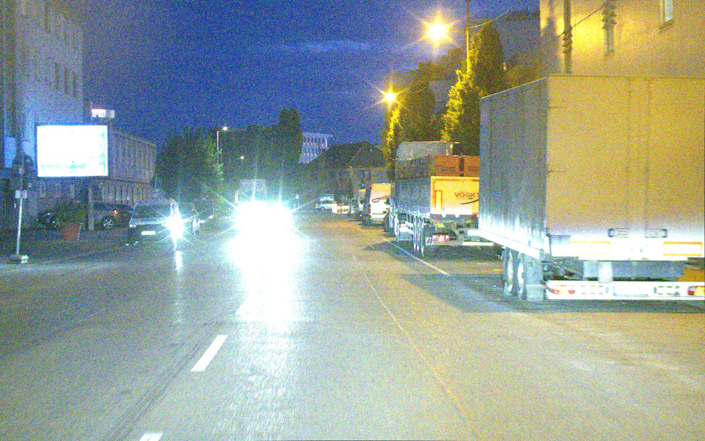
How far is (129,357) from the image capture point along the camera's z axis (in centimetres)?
1228

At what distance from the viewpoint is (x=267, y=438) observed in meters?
7.94

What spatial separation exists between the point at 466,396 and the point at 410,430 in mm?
1671

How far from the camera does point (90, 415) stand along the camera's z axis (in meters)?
8.91

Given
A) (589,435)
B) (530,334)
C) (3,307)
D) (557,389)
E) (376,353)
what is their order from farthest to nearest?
1. (3,307)
2. (530,334)
3. (376,353)
4. (557,389)
5. (589,435)

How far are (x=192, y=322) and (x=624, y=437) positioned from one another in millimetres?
8541

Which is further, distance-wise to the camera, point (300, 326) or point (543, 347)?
point (300, 326)

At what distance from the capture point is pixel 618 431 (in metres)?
8.47

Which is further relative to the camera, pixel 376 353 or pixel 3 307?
pixel 3 307

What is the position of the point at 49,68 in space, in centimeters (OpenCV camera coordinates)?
(-1624, -789, 6797)

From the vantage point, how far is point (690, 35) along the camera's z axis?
33051mm

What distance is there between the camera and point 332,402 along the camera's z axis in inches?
371

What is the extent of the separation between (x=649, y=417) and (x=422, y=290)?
12.8 m

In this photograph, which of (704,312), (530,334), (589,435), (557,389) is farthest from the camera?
(704,312)

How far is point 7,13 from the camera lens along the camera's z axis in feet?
197

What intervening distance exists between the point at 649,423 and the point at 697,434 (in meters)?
0.39

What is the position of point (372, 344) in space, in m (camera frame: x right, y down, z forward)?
(0.23, 1.35, 13.24)

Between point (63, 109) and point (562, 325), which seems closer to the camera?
point (562, 325)

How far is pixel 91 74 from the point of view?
79650 millimetres

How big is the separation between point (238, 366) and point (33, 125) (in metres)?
54.6

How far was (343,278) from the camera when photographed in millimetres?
25072

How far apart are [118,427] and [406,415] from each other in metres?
2.02

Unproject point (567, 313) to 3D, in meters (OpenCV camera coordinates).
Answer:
(2.99, 1.33, 17.36)
